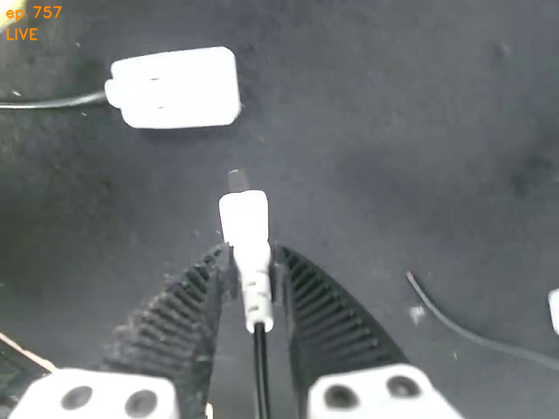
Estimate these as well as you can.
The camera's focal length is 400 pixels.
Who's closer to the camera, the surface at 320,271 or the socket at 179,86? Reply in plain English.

Between the surface at 320,271 and the socket at 179,86, the one that comes first in depth is the surface at 320,271.

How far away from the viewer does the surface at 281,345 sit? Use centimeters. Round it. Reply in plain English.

Along the camera's viewing axis, the surface at 281,345 is 25 centimetres out.

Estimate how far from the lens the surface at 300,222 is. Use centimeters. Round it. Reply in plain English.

The range from the camera to the surface at 300,222 is 22 centimetres.

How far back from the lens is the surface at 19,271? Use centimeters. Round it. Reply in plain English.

The estimated depth of the surface at 19,271 from the camera is 24 centimetres.

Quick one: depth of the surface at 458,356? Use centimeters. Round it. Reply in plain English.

Seen from the camera, the surface at 458,356 lies at a depth of 26 centimetres.

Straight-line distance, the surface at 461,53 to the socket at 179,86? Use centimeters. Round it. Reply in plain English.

The segment joining the surface at 461,53 and the socket at 179,86 has a length of 13 centimetres.

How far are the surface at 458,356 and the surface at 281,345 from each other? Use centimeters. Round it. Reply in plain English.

The distance of the surface at 458,356 from the surface at 281,345 is about 11 centimetres.

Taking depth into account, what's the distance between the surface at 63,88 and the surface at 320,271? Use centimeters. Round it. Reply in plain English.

The real-world distance between the surface at 63,88 and the surface at 320,271 is approximately 15 centimetres.

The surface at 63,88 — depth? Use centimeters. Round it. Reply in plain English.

From the look of it, the surface at 63,88 is 19 centimetres from the camera.

